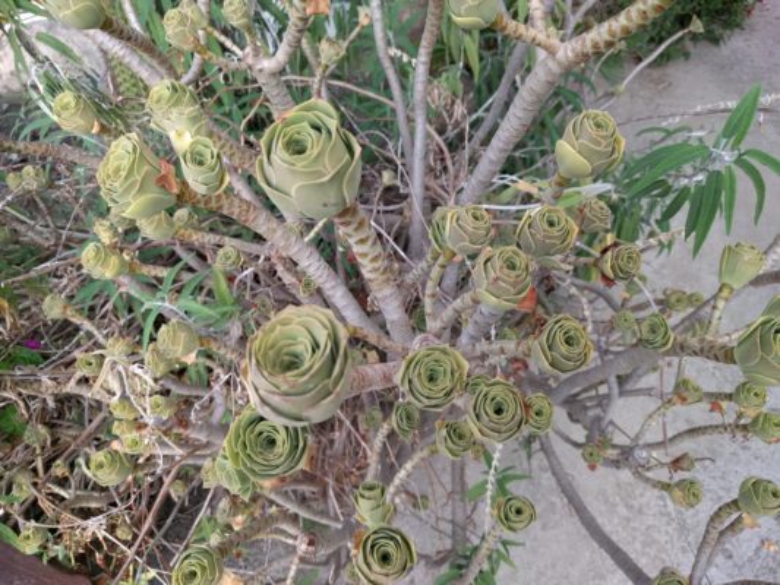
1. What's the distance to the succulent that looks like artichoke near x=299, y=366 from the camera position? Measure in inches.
approx. 20.6 inches
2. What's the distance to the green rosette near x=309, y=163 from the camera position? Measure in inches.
approx. 20.9 inches
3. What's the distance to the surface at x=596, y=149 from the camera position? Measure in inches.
approx. 26.3 inches
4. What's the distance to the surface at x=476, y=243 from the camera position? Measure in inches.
approx. 28.0 inches
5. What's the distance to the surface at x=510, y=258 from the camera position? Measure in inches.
approx. 26.5 inches
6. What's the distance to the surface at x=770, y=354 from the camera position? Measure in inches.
approx. 23.8 inches
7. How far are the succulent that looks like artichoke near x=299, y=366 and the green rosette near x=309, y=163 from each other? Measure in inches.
approx. 5.4 inches
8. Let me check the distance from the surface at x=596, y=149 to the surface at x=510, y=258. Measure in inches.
approx. 4.6 inches
